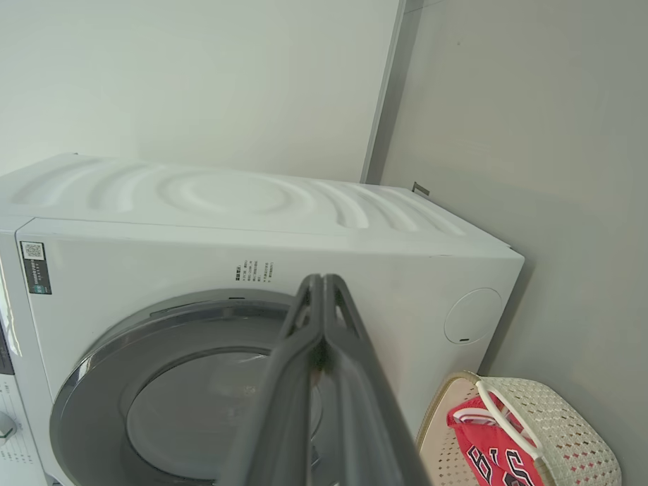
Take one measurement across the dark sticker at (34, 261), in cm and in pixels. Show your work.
Physical size ≈ 5.7 cm
Opposite edges: (31, 242), (41, 293)
Size in the image = √((41 − 31)² + (293 − 242)²) = 52 px
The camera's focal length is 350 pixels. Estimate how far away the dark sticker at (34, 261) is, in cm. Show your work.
Distance from the camera = focal length × physical size / size in the image = 350 × 5.7 / 52 = 38.4 cm
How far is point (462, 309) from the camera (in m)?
0.490
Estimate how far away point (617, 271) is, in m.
0.422
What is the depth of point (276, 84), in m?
0.831
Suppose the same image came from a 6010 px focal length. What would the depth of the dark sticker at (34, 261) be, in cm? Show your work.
Distance from the camera = focal length × physical size / size in the image = 6010 × 5.7 / 52 = 658.8 cm
